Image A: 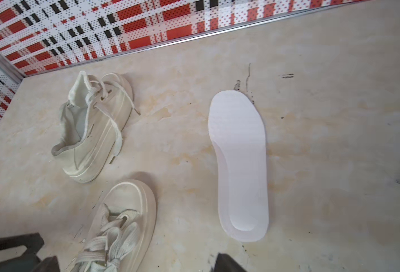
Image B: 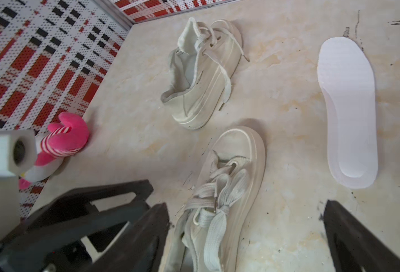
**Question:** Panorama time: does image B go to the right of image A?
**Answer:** no

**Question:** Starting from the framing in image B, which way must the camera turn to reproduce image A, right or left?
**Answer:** right

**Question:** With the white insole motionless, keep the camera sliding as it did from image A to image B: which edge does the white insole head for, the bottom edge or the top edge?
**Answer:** the top edge

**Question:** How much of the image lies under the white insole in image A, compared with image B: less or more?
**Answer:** less

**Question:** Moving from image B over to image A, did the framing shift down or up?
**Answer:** up

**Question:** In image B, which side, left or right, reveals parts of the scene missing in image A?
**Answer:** left

